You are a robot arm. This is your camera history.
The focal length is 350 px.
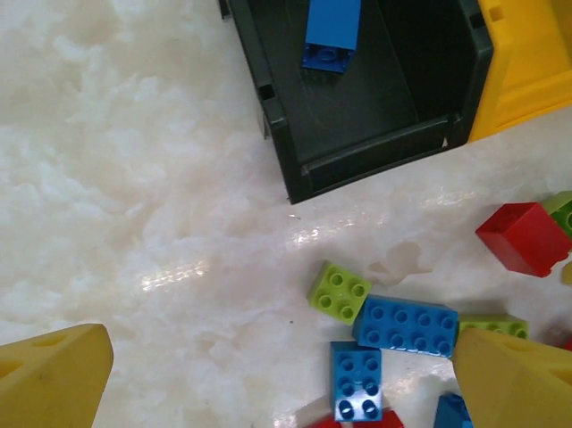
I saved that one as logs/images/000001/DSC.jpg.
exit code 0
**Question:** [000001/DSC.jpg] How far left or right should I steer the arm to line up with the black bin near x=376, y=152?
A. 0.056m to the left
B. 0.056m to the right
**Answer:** B. 0.056m to the right

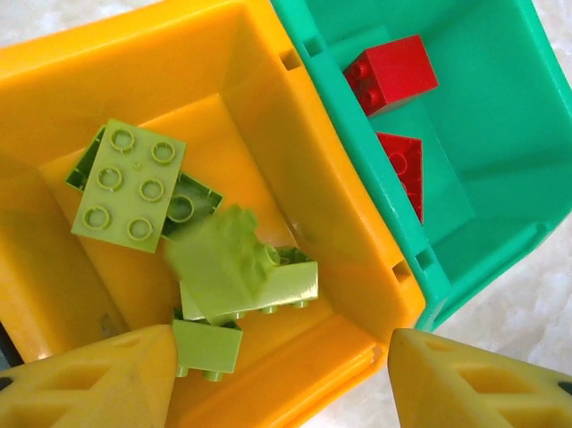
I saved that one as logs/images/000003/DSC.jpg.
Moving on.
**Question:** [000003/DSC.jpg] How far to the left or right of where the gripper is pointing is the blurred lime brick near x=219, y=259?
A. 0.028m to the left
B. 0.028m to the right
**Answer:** A. 0.028m to the left

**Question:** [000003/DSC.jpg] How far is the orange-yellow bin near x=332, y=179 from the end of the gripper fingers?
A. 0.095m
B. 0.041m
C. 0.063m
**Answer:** C. 0.063m

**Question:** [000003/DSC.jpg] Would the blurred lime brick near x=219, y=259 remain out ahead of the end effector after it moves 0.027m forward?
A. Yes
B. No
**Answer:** A. Yes

